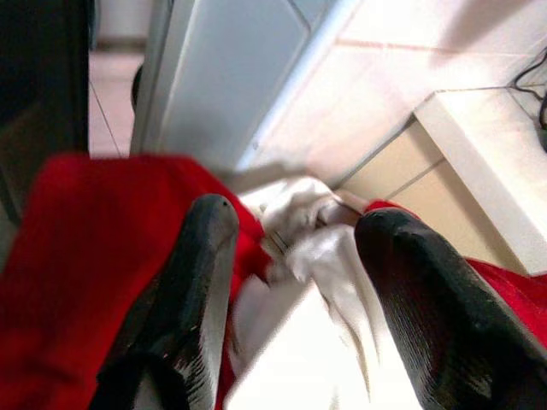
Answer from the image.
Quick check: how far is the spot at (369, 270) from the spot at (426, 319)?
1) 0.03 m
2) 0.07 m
1

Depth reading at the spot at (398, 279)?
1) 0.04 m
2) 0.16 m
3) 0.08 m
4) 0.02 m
3

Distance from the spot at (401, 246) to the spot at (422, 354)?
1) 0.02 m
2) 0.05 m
1

